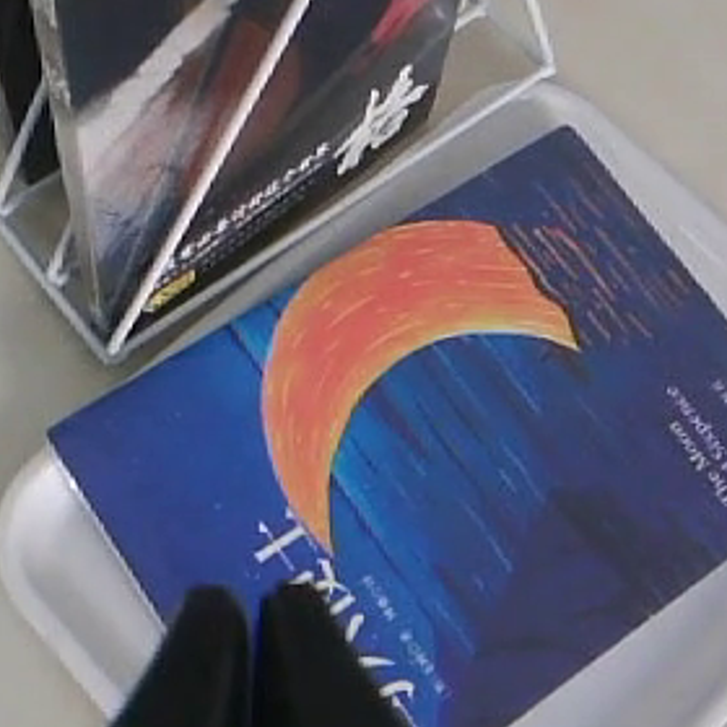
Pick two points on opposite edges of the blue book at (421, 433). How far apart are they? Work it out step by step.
Physical size ≈ 14.4 cm
Endpoints: (305, 280), (592, 659)
Size in the image = √((592 - 305)² + (659 - 280)²) = 475 px
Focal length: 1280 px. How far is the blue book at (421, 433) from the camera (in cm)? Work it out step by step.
Distance from the camera = focal length × physical size / size in the image = 1280 × 14.4 / 475 = 38.8 cm
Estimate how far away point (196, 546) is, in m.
0.38
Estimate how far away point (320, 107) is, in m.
0.38
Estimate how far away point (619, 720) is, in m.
0.39
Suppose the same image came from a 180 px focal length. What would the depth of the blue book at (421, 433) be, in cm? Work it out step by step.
Distance from the camera = focal length × physical size / size in the image = 180 × 14.4 / 475 = 5.5 cm
